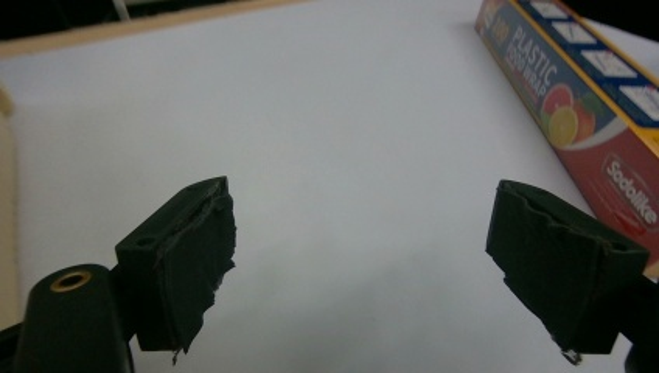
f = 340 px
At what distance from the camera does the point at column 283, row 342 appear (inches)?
Around 6.0 inches
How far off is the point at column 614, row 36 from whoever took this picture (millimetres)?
Around 416 millimetres
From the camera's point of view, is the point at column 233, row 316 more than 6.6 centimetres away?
Yes
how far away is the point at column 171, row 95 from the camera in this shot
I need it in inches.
Around 11.4 inches
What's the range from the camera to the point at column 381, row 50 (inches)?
Around 14.3 inches
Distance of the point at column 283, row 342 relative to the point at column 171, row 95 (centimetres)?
Around 23.2 centimetres
